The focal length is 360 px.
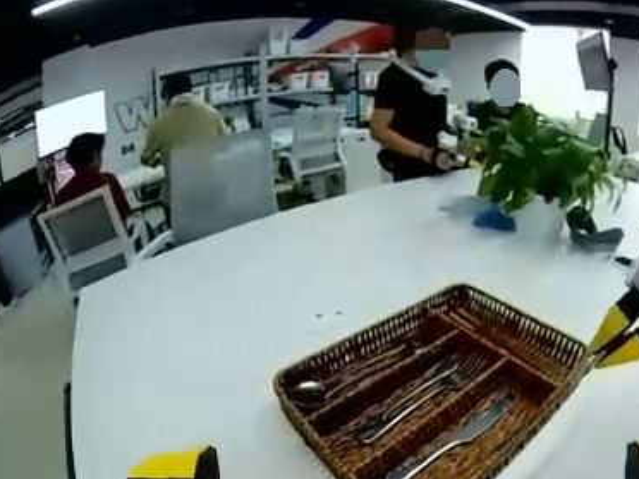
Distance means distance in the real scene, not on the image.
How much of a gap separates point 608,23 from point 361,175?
14.101 feet

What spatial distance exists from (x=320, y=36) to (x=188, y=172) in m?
4.460

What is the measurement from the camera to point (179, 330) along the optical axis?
2.069 feet

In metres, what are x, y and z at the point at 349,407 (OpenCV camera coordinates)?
(0.030, 0.196, 0.391)

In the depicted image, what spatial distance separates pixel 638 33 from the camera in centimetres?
290.3

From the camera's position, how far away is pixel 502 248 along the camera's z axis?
78.4 centimetres

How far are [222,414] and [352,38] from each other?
577.2cm

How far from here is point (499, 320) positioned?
50.3 centimetres

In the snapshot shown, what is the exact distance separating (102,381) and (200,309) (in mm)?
249

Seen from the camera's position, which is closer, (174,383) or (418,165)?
(174,383)

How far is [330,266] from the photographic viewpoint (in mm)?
784

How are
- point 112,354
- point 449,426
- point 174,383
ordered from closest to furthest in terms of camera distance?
point 449,426
point 174,383
point 112,354

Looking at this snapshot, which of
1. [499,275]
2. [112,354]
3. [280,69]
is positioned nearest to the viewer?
[112,354]

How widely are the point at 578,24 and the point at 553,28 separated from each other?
1.363 feet

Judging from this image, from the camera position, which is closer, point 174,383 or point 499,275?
point 174,383

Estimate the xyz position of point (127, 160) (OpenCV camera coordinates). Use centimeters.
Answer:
(-262.9, -112.5, 431.6)

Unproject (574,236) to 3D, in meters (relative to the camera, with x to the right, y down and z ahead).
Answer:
(0.640, -0.030, 0.755)

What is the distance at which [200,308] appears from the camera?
69.4 cm

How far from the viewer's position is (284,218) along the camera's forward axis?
1127mm

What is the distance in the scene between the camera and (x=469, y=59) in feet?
17.845

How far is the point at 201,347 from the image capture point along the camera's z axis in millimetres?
575

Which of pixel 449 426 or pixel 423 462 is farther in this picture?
pixel 449 426

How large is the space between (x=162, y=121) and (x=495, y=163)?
1.886 m
